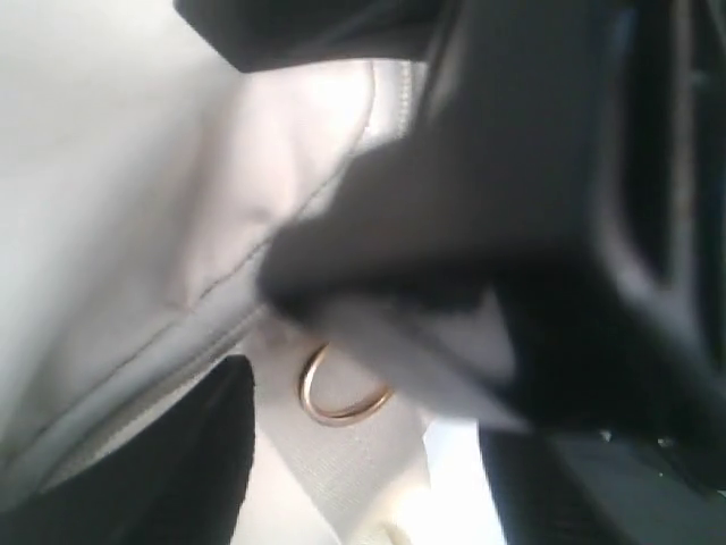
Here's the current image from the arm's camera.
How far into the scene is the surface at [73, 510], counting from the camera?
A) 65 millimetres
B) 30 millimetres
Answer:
A) 65 millimetres
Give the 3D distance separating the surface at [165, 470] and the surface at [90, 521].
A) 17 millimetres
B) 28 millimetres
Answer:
A) 17 millimetres
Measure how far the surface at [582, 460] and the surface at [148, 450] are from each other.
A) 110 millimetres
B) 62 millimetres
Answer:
B) 62 millimetres
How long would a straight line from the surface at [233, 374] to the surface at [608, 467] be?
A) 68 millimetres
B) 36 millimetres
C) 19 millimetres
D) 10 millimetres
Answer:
A) 68 millimetres
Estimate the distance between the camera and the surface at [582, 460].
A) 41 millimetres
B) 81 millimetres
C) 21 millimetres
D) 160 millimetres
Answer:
B) 81 millimetres
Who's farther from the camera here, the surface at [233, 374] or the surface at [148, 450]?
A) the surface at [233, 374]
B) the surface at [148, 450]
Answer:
A) the surface at [233, 374]
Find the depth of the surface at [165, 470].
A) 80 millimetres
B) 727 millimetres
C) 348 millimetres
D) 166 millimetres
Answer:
A) 80 millimetres
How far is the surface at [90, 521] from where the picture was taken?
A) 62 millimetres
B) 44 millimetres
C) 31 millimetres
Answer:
A) 62 millimetres
